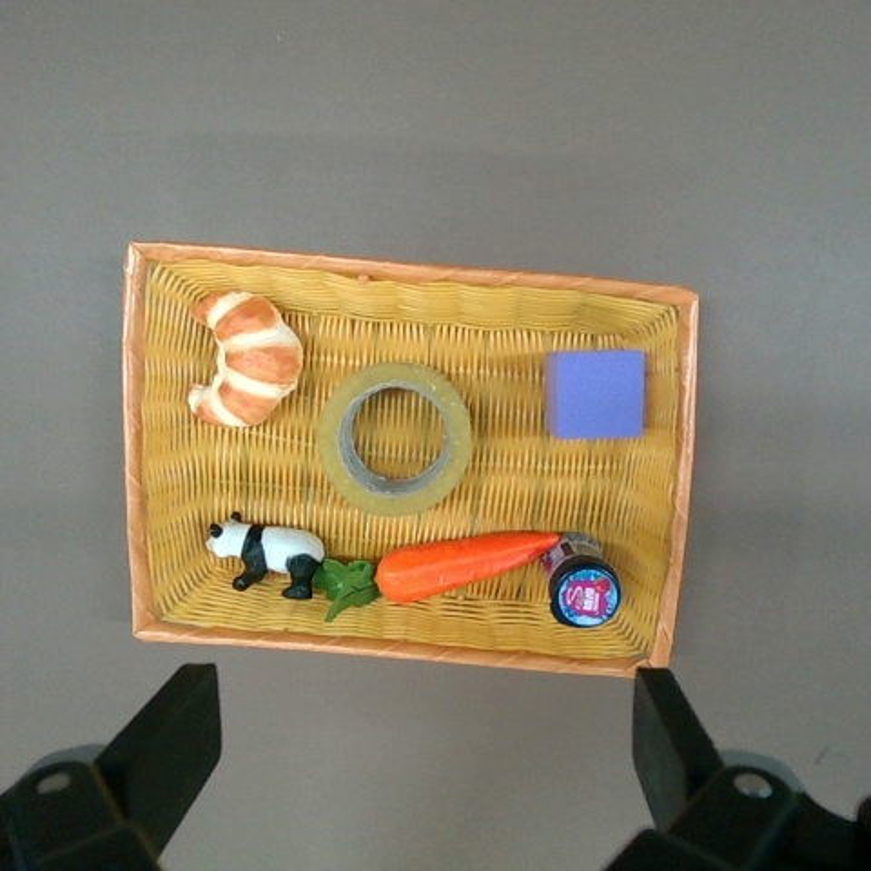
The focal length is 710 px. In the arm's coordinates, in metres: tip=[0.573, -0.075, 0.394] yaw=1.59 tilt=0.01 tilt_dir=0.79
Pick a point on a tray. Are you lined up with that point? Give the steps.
Tray: pixel (478, 325)
Where the gripper would land: (452, 482)
Gap right in the image ≈ 0.021 m
Gap up in the image ≈ 0.115 m
Image right, in the arm's axes = (cos(yaw), sin(yaw)) = (cos(1.59), sin(1.59)) = (-0.019, 1.000)
Image up, in the arm's axes = (-sin(yaw), cos(yaw)) = (-1.000, -0.019)
Move = gap right × image right + gap up × image up = 0.021 × (-0.019, 1.000) + 0.115 × (-1.000, -0.019) = (-0.115, 0.019) m
Target = tip + move = (0.573, -0.075) + (-0.115, 0.019) = (0.458, -0.056) m
Distance to move = √((-0.115)² + 0.019²) = 0.117 m
Lined up (within 0.02 m)? 0.117 ≥ 0.02, so no
